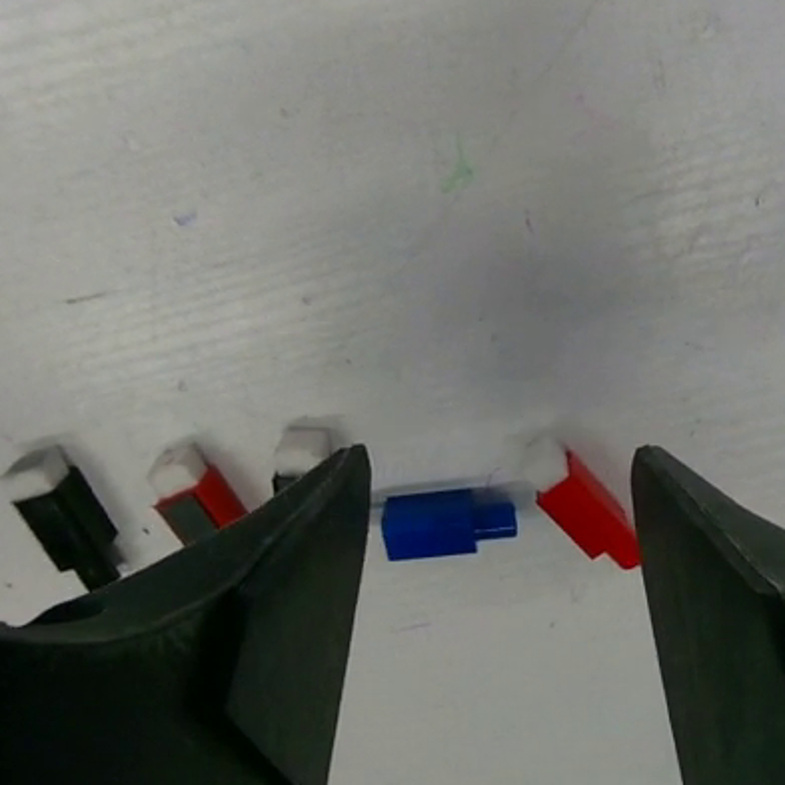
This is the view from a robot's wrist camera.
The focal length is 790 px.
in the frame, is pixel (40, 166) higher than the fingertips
Yes

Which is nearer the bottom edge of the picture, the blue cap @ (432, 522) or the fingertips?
The blue cap @ (432, 522)

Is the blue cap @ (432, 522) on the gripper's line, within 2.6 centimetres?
No

